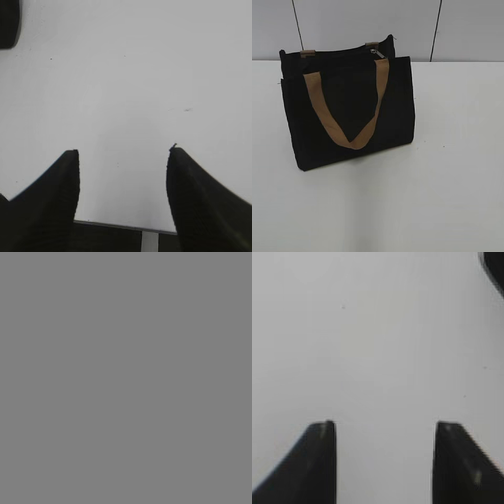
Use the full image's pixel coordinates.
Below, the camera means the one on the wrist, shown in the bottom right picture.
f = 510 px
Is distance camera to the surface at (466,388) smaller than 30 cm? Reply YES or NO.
NO

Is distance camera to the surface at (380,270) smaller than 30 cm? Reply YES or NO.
NO

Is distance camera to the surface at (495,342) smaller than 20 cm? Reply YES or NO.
NO

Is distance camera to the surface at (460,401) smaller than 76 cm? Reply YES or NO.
YES

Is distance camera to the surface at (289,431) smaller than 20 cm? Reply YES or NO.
NO

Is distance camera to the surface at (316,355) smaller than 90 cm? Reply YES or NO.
YES

